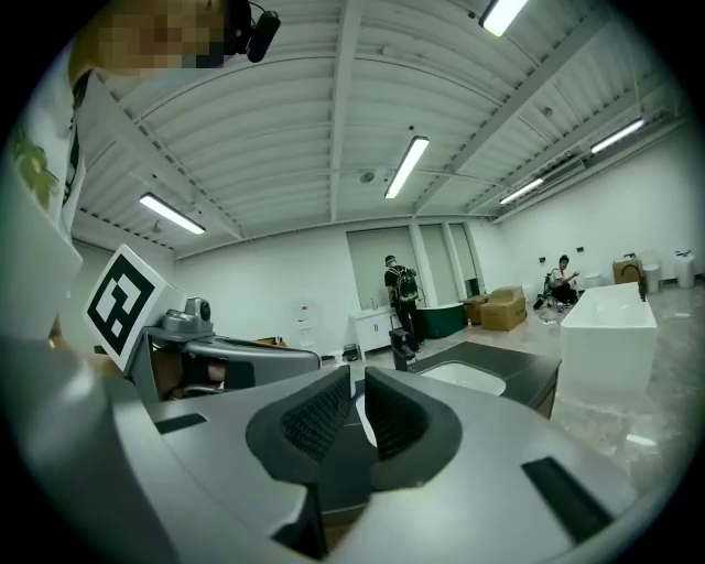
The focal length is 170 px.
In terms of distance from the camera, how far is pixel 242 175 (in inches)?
67.69

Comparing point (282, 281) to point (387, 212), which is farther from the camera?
point (387, 212)

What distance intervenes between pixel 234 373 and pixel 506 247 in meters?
6.178

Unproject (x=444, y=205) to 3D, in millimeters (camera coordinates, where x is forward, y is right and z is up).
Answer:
(3695, 2215, 2014)

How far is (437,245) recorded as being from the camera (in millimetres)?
4042

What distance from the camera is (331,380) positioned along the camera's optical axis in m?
0.089

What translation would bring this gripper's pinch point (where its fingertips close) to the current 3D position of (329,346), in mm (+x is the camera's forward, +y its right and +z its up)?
(3045, -517, -1153)

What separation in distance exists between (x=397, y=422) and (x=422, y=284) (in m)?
3.990

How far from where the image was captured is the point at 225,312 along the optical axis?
9.353ft

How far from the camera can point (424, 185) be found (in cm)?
289.2

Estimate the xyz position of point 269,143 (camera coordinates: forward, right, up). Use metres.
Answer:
(1.412, -0.979, 1.590)

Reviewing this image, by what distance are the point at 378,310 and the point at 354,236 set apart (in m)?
1.698

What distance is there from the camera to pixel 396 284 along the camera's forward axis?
9.205 feet

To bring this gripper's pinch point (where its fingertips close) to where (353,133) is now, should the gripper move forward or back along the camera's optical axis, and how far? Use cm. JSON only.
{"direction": "forward", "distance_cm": 146.6}

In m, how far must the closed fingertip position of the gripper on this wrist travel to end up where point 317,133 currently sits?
2.261

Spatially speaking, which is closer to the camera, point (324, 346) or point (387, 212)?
point (324, 346)

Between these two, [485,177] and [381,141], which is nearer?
[381,141]

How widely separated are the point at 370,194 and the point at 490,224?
396.6 centimetres

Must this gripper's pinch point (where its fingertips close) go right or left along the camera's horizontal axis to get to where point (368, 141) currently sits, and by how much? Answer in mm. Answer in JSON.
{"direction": "right", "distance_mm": 157}

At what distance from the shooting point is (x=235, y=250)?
3050 millimetres

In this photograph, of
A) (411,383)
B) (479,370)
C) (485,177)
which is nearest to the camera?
(411,383)

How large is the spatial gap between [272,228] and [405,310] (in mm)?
3052

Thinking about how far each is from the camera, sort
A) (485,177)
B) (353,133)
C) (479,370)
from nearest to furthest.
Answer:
(479,370)
(353,133)
(485,177)

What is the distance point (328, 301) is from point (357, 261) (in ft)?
3.414

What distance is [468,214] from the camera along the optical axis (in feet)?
12.497

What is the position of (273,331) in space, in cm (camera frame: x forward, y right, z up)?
(300.4, -161.6, -89.5)

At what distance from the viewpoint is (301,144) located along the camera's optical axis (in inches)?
61.57
